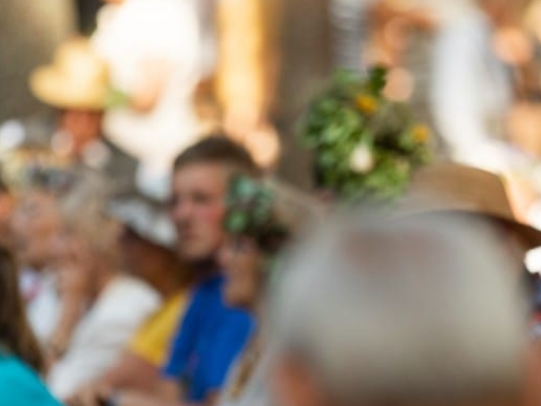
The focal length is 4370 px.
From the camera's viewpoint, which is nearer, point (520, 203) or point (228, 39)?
point (520, 203)

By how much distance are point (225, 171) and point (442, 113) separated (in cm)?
908

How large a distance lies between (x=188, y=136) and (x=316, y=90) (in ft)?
32.3

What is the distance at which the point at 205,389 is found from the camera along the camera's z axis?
15.2 meters

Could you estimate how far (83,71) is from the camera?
23897 mm

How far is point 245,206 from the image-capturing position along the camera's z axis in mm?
14408

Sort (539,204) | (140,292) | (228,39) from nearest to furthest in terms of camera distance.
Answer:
(140,292) < (539,204) < (228,39)

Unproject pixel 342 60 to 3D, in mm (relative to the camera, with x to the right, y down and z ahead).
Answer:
(490, -973, 29908)

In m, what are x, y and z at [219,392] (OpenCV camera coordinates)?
(-0.17, 0.64, 14.71)

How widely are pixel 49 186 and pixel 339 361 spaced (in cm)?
1487

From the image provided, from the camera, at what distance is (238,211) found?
14.4 metres

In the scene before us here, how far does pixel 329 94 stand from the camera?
14649 mm

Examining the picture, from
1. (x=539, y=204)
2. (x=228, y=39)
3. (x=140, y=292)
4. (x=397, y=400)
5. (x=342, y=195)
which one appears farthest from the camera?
(x=228, y=39)

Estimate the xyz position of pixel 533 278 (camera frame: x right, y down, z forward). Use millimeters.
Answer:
(704, 204, 11717)

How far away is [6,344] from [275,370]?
8.73 m

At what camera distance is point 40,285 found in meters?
19.6

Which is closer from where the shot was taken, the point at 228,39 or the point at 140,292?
the point at 140,292

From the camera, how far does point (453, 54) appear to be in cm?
2447

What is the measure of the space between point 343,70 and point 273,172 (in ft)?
29.0

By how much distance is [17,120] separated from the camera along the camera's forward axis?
2671cm

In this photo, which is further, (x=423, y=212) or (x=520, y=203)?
(x=520, y=203)

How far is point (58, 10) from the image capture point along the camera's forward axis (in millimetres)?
27290

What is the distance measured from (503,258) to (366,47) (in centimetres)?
2546
